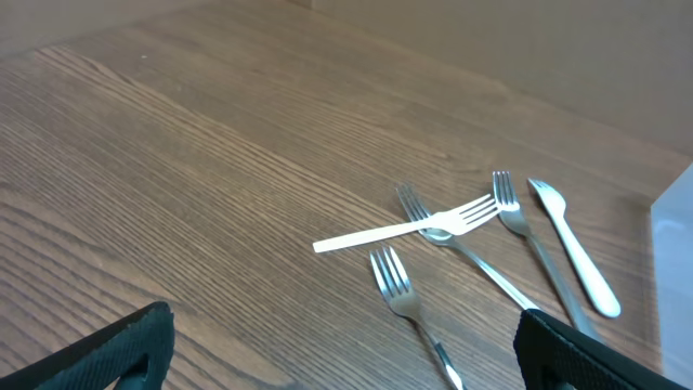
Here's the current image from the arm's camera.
Straight-line distance from the fingertips of the gripper to the white fork at <460, 220>: greater than 10 centimeters? Yes or no?
yes

Horizontally, is the gripper to the left or right of the metal fork at <401, 296> in the frame?
left

Is the gripper's fingertip position short of the metal fork at <401, 296> after moving 31 centimeters forward? Yes or no?
no

Toward the white fork at <460, 220> in the image: is the metal fork at <401, 296> moved up or down?
up

